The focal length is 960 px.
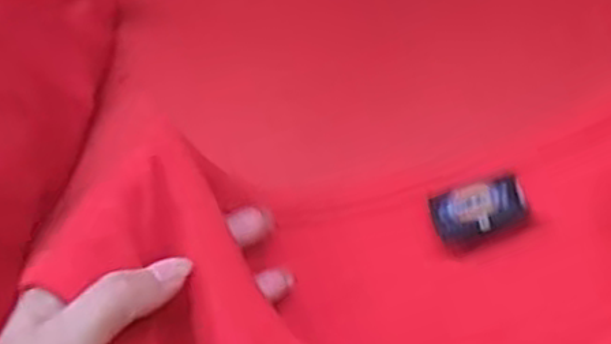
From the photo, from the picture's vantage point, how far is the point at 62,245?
384mm

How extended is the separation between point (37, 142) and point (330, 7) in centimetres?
20.9

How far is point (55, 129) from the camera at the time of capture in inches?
22.18

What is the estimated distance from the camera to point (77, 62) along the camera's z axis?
59.0 cm

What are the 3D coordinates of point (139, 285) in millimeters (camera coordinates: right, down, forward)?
(-60, 42, 362)

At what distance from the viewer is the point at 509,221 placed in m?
0.40

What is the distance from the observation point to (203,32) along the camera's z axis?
63.6 centimetres

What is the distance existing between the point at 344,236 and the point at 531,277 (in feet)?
0.27

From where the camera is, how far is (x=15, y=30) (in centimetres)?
56.3

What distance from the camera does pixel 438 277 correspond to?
0.39m

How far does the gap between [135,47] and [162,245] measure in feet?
0.89

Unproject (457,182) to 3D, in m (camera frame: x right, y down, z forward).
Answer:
(0.067, 0.005, 0.417)

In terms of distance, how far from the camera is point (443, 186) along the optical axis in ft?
1.38

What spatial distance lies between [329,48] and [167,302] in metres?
0.28

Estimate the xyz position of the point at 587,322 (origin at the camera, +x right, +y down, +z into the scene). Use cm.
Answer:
(11.3, 6.0, 37.5)

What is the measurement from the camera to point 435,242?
1.320 ft
